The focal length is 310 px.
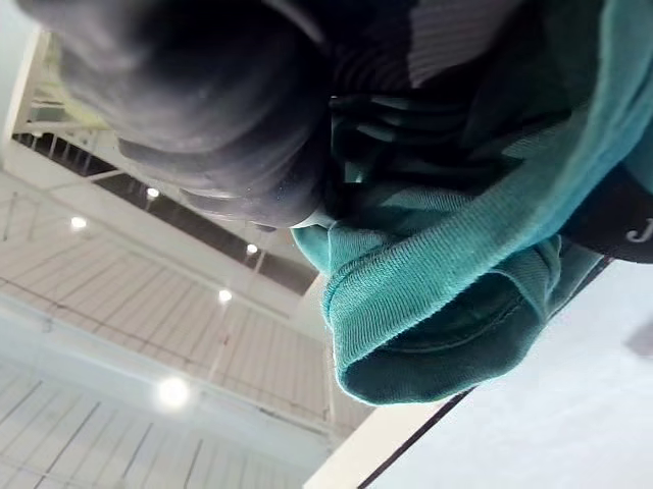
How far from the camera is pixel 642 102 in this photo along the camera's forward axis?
71 millimetres

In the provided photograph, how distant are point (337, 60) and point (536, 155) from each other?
0.06 meters

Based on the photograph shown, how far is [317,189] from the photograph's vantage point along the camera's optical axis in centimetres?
7.4

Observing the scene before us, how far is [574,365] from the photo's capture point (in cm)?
38.3

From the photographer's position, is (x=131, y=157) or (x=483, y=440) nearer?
(x=131, y=157)

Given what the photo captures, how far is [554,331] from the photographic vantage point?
0.36 m

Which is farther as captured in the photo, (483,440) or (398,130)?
(483,440)

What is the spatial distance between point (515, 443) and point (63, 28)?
24.12 inches

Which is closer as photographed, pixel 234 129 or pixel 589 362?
pixel 234 129

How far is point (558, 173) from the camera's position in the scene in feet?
0.24

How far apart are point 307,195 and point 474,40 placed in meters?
0.06

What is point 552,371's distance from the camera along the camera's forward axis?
0.39 meters

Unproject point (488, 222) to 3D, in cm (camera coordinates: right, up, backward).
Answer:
(3.6, 0.7, -6.6)

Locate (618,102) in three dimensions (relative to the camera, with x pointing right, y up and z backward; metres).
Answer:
(0.073, 0.037, -0.074)

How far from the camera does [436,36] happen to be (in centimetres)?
8.1

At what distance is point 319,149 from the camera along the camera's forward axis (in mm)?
70

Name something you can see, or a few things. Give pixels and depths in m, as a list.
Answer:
- teal cloth (459, 275): 0.063 m

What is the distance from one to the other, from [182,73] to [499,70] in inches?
3.28
